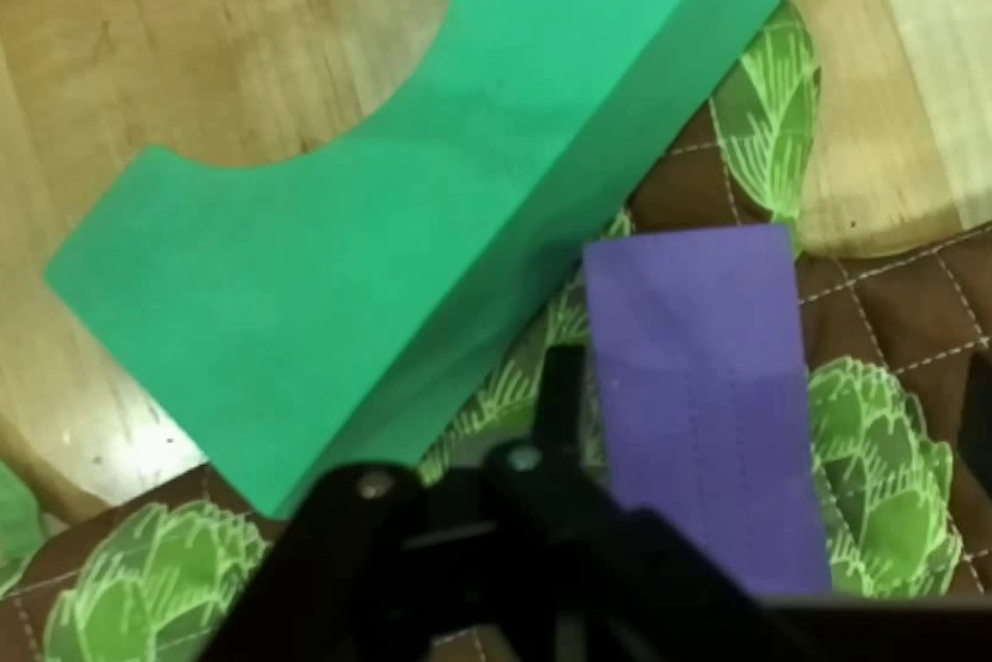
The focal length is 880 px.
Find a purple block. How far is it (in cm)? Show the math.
Pixel: (693, 291)
Edges: (604, 429), (807, 405)
Apparent span = sqrt((807 - 604)**2 + (429 - 405)**2) = 204 px
Physical span ~ 3.6 cm
Depth = focal length * physical span / apparent span = 880 * 3.6 / 204 = 15.5 cm
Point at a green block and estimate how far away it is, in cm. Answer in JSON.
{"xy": [309, 291], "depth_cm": 16.3}
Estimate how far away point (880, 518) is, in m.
0.190
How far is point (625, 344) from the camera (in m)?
0.157
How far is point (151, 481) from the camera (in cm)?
21.8
